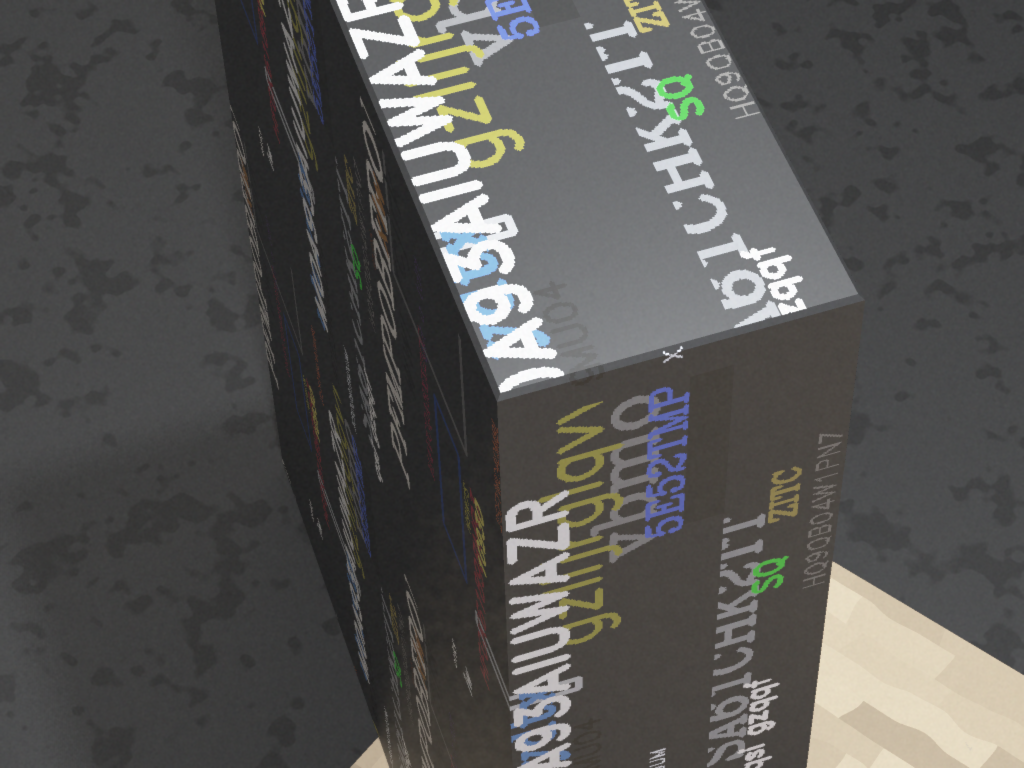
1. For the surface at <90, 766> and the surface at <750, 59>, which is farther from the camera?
The surface at <750, 59>, I'd say.
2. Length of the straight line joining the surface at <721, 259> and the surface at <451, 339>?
Around 4.2 centimetres.
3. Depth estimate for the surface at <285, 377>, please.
I'd estimate 65.0 centimetres.
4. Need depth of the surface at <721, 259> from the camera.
About 39.5 centimetres from the camera.
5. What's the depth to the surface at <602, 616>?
Approximately 43.3 centimetres.
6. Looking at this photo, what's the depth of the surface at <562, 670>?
Estimated at 44.2 centimetres.
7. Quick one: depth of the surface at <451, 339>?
40.4 centimetres from the camera.
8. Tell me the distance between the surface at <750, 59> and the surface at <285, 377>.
Approximately 21.7 centimetres.
